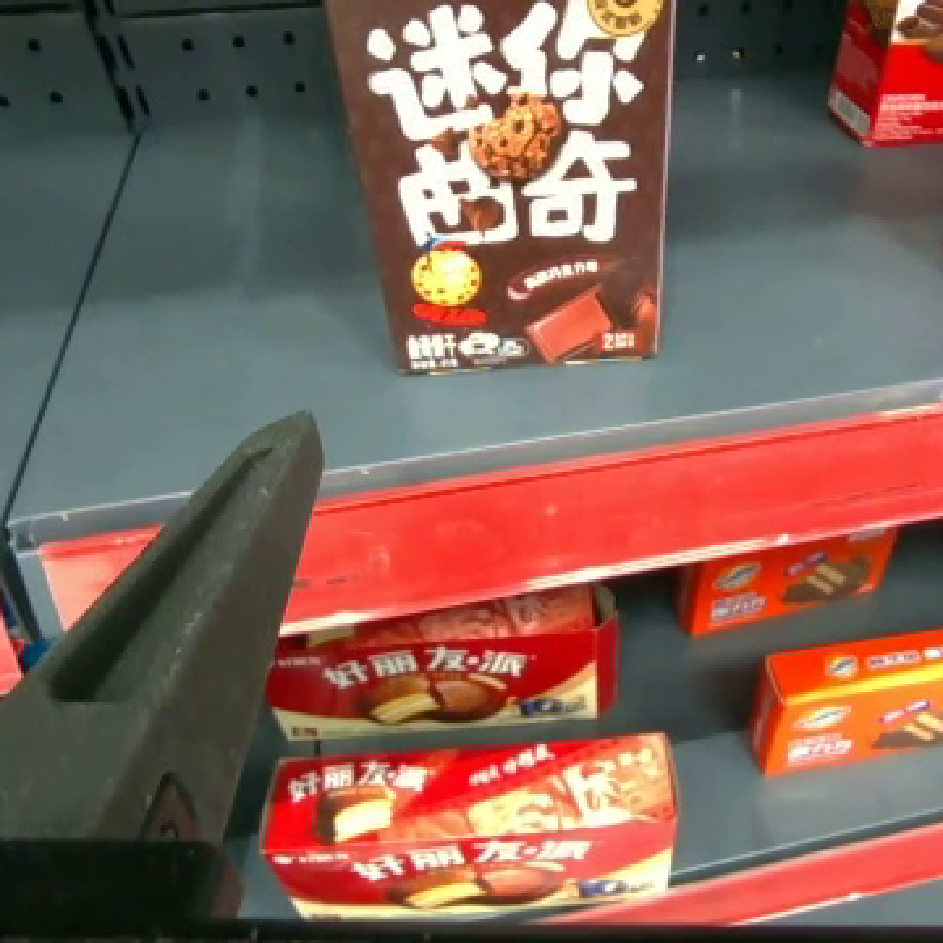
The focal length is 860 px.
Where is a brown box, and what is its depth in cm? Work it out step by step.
Pixel: (504, 90)
Opposite edges: (365, 187), (664, 187)
Size in the image = 664 - 365 = 299 px
Real size: about 8.7 cm
Distance from the camera = focal length * real size / size in the image = 860 * 8.7 / 299 = 25.0 cm
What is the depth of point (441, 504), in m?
0.260
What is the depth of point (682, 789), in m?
0.609
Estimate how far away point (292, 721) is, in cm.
62.6
